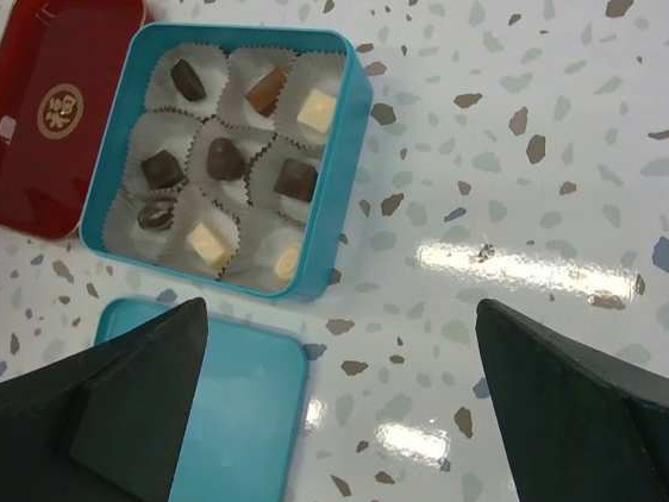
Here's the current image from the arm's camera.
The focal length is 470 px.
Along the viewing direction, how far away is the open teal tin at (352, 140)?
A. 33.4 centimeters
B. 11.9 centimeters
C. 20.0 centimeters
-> A
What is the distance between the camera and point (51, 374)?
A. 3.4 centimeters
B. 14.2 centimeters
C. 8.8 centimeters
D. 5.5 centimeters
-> C
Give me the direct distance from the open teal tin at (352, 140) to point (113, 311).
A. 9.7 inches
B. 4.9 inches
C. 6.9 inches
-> A
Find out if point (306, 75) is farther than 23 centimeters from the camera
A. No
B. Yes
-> B
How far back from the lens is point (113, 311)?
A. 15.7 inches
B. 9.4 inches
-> A
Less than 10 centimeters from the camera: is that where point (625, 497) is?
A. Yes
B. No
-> A
